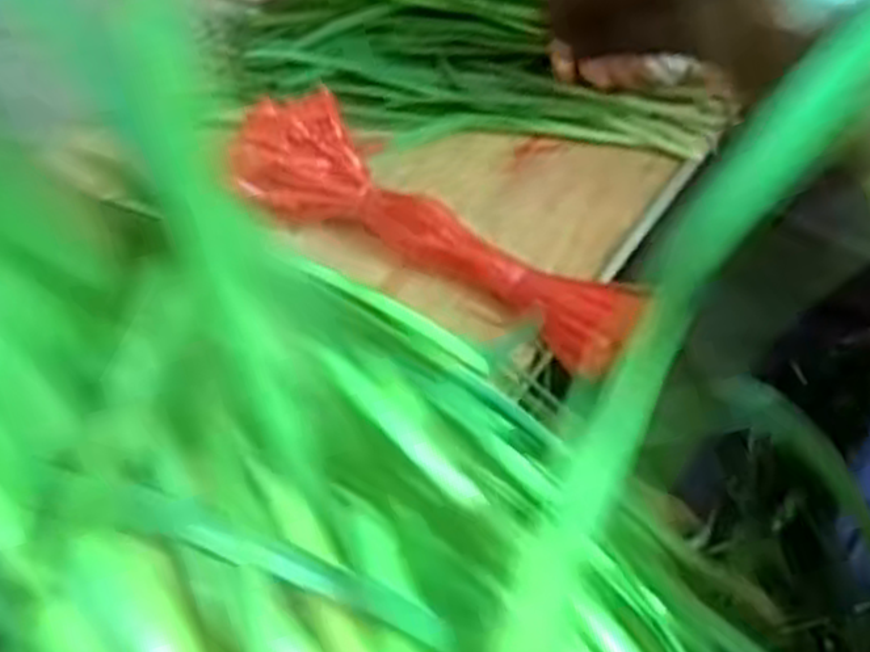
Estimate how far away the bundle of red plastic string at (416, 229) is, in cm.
63.4
